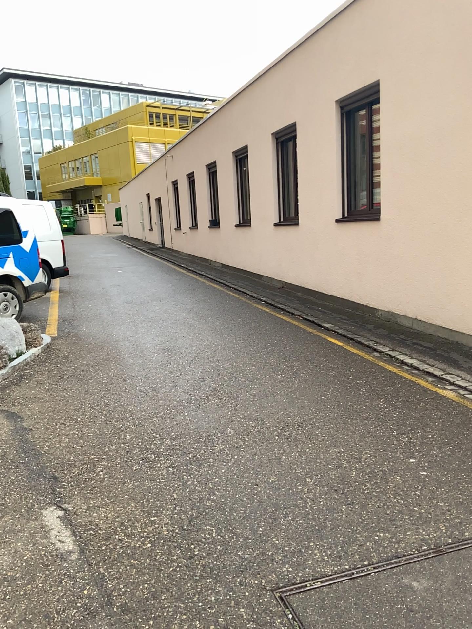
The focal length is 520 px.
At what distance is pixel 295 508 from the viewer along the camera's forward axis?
275 cm

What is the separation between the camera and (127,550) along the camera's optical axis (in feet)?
7.99

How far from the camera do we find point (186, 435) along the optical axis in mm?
3668

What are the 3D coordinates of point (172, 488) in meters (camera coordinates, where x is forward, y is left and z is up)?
(2.96, 0.36, -1.03)

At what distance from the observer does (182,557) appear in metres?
2.38

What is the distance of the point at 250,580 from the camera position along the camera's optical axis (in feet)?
7.33

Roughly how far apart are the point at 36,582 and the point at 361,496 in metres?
1.66

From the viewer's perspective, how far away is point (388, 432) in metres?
3.65

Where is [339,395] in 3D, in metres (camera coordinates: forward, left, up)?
(4.38, -0.87, -0.74)

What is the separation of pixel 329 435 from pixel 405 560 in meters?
1.33

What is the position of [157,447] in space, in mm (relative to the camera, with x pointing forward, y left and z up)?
(3484, 517, -931)

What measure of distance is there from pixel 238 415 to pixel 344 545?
1.66 meters

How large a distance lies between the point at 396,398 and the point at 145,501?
2385 millimetres

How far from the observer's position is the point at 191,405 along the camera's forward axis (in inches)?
166

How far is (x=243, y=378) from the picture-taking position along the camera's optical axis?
4.81m

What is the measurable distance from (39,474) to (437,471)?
2.38 metres

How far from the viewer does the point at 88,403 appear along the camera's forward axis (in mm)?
4293
